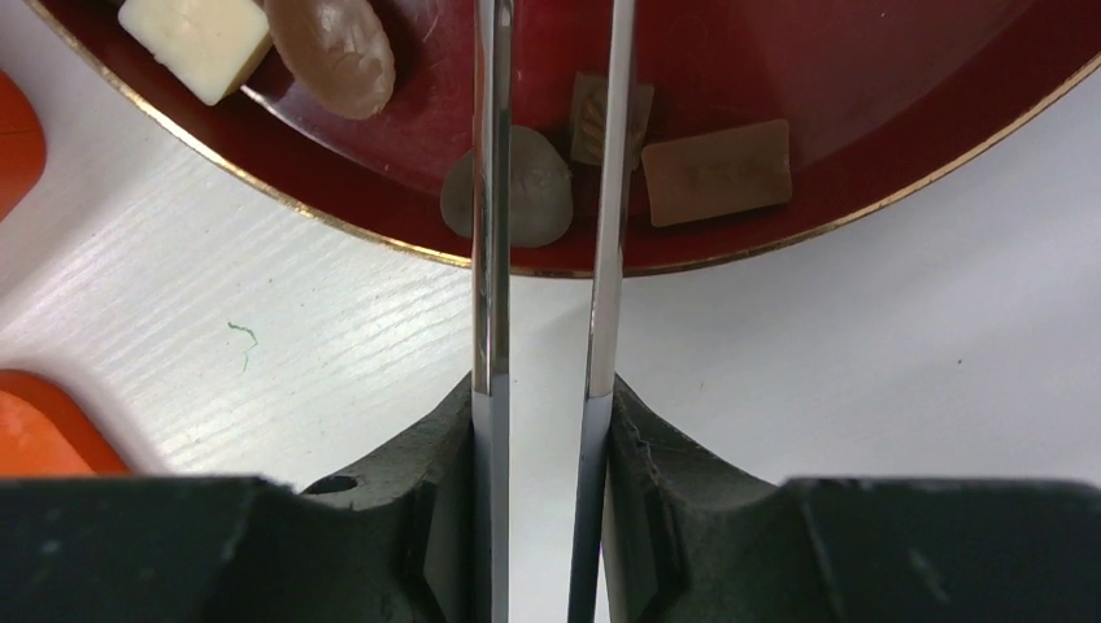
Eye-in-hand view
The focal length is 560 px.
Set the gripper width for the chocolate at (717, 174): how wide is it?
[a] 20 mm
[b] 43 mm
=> a
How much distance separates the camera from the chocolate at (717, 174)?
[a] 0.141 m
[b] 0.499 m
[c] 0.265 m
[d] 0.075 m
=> a
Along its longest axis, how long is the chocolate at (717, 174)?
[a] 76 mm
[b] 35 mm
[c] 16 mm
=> b
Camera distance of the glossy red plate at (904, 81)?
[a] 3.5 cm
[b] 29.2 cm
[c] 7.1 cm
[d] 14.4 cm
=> d
